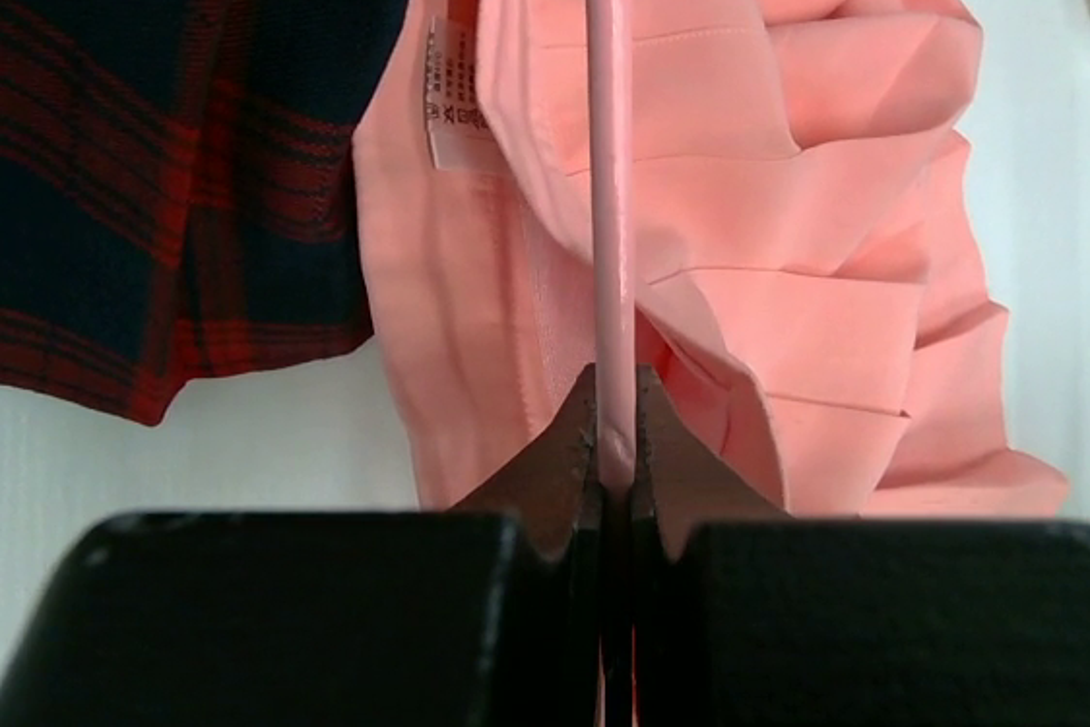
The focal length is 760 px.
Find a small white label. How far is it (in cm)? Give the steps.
Location: (450, 94)
Edge pixels: (432, 22), (469, 169)
Apparent span = √((469 - 432)² + (169 - 22)²) = 152 px
Actual span ≈ 3.8 cm
Distance from the camera = focal length · actual span / apparent span = 760 · 3.8 / 152 = 19.0 cm
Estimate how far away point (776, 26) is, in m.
0.297
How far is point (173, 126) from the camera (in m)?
0.139
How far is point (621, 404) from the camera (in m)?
0.100
